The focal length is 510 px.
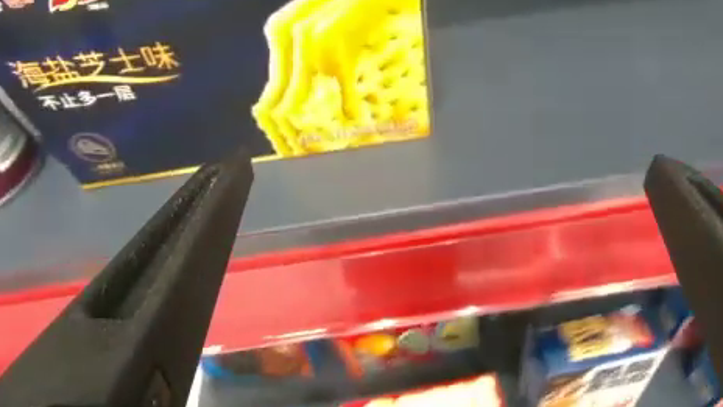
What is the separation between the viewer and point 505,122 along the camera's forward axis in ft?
0.745

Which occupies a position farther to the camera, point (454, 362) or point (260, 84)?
point (454, 362)

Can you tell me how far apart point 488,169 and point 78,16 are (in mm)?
158

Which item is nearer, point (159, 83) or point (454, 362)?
point (159, 83)

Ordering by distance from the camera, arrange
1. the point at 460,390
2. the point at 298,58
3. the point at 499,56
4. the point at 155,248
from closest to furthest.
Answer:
the point at 155,248, the point at 298,58, the point at 499,56, the point at 460,390

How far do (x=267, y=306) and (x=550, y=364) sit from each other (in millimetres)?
275

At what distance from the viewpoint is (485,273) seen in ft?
0.694

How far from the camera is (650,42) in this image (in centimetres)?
25.0

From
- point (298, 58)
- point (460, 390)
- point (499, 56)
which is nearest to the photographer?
point (298, 58)

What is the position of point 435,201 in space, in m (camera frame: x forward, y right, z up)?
(0.204, 0.030, 0.001)

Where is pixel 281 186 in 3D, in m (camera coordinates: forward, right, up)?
(0.220, -0.033, 0.007)

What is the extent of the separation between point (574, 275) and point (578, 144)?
0.186 ft

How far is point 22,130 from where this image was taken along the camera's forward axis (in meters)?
0.240

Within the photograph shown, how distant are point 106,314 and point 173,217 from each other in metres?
0.022

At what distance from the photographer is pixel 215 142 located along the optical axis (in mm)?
220

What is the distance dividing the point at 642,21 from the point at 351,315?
0.220m

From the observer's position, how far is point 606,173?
202 mm

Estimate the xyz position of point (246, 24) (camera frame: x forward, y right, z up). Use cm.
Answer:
(18.2, -4.0, 6.3)

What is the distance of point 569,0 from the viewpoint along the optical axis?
0.926 feet

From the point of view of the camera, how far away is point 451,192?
206mm

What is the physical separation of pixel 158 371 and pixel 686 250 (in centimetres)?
10.2

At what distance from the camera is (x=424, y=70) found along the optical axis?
0.200m

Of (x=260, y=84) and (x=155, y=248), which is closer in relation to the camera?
(x=155, y=248)
